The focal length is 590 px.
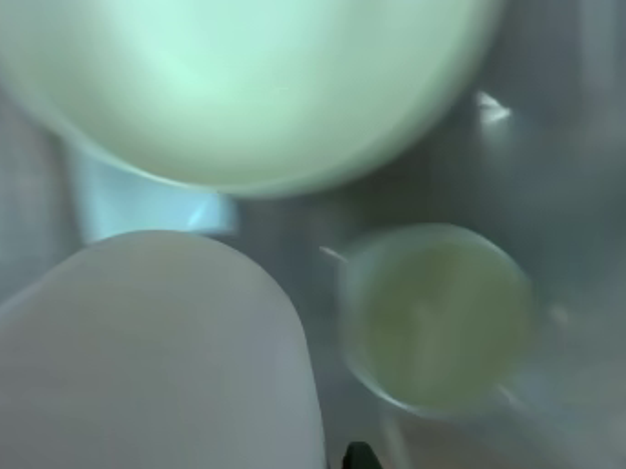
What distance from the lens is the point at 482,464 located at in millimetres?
350

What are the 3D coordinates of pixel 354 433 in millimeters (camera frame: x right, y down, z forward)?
(25, 116, 339)

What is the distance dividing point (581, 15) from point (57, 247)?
0.30 m

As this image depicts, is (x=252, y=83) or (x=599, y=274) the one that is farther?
(x=599, y=274)

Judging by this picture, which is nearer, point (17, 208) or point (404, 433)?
point (17, 208)

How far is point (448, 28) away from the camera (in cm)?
30.3

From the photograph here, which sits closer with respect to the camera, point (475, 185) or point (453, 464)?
point (475, 185)

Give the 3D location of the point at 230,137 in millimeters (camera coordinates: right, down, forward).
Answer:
(-41, -48, 302)

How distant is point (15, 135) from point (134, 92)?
0.06 m

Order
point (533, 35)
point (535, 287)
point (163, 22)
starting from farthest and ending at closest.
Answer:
point (535, 287) > point (533, 35) > point (163, 22)

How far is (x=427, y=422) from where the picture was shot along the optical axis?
1.125 ft

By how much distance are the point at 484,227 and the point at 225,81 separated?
0.16m

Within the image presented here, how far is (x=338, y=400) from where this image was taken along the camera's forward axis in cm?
33.6

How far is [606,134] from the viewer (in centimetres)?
32.8

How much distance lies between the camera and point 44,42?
11.54 inches

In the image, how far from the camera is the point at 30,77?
0.29m

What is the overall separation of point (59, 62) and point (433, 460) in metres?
0.30

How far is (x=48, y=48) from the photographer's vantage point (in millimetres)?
293

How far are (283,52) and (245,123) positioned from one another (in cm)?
4.0

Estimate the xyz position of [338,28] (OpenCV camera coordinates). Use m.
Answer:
(0.013, -0.103, 0.300)

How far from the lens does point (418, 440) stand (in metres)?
0.34

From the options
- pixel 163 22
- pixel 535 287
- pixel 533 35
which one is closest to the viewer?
pixel 163 22

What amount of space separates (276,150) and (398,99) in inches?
2.70
